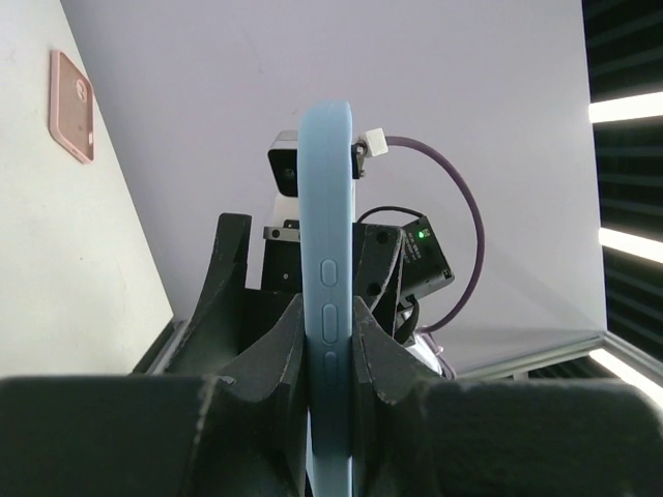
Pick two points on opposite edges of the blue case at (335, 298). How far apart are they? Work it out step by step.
Real size ≈ 1.1 cm
Endpoints: (304, 300), (353, 298)
Size in pixels = sqrt((353 - 304)^2 + (300 - 298)^2) = 49 px
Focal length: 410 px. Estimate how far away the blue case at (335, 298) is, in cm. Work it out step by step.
Depth = focal length * real size / size in pixels = 410 * 1.1 / 49 = 9.2 cm
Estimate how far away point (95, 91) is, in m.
0.726
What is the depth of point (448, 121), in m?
0.781
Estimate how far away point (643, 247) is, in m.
2.024
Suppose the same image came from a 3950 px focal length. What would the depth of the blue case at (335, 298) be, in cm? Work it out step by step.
Depth = focal length * real size / size in pixels = 3950 * 1.1 / 49 = 88.7 cm
